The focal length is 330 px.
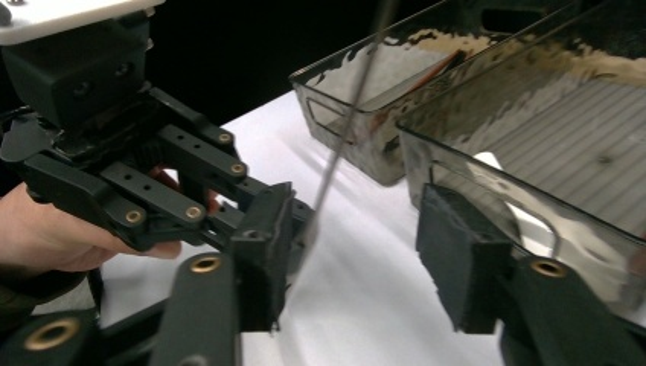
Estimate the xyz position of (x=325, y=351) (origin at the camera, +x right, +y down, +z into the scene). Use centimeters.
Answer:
(0.2, 10.2, 20.1)

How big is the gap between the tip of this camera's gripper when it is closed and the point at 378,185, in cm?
19.5

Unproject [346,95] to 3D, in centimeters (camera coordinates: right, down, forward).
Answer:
(3.0, -10.9, 41.1)

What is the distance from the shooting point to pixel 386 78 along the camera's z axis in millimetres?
427

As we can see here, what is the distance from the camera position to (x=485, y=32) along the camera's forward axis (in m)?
0.420

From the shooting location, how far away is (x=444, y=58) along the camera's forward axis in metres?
0.453

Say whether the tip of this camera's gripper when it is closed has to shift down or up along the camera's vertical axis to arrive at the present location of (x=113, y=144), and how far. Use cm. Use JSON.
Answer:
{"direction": "up", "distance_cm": 2.5}

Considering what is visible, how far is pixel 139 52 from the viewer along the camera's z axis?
156mm

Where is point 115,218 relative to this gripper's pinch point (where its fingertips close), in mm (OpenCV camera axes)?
(-93, 8, 21)

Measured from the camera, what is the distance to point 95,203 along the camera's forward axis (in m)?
0.135

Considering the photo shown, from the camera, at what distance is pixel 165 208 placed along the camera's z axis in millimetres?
140

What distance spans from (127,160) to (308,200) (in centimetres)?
18.0

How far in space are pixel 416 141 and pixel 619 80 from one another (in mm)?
256

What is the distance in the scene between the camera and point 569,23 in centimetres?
27.5

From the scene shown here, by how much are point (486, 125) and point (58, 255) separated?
1.055 feet

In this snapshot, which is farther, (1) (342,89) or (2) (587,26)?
(1) (342,89)

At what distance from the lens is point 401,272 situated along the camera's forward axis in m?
0.227

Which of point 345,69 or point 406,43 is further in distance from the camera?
point 406,43

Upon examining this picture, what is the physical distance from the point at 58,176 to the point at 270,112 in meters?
0.380

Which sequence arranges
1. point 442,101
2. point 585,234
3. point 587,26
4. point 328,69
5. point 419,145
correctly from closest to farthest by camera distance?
point 585,234
point 419,145
point 442,101
point 587,26
point 328,69

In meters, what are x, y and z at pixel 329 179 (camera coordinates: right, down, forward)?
(0.007, -0.004, 0.318)

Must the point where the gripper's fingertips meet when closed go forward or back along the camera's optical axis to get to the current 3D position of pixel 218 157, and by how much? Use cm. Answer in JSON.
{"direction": "forward", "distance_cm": 5.5}

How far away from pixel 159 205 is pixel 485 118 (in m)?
0.256

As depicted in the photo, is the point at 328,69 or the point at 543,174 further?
the point at 328,69

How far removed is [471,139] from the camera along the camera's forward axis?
0.282 meters

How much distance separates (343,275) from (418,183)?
0.086 m

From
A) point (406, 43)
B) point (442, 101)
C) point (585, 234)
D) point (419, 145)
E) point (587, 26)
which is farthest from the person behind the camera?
point (406, 43)
